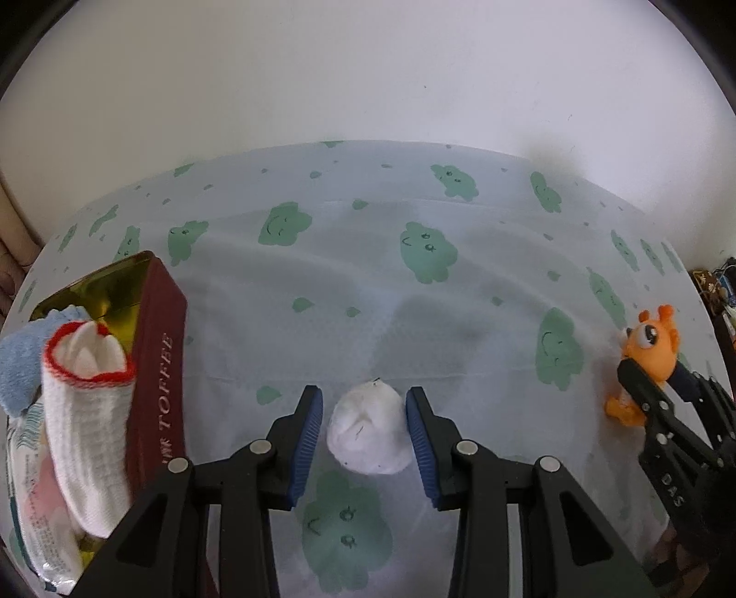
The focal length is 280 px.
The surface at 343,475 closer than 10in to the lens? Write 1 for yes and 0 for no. 1
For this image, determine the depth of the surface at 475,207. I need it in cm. 24cm
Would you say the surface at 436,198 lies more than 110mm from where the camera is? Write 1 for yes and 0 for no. 1
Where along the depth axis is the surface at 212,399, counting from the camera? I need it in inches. 6in
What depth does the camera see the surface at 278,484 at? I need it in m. 0.07m
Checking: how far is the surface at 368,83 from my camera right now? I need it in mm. 237mm
